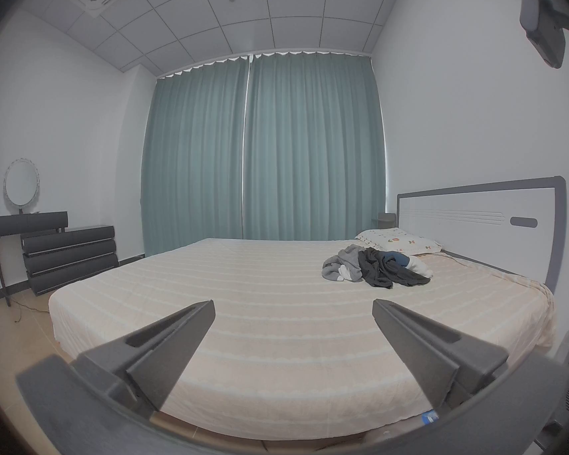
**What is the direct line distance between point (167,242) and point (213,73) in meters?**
~2.45 metres

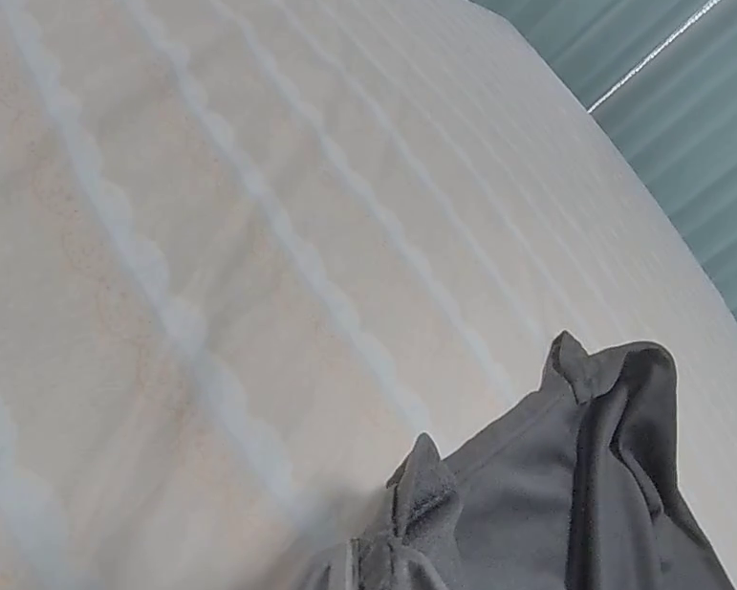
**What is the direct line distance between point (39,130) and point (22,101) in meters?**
~0.02 metres

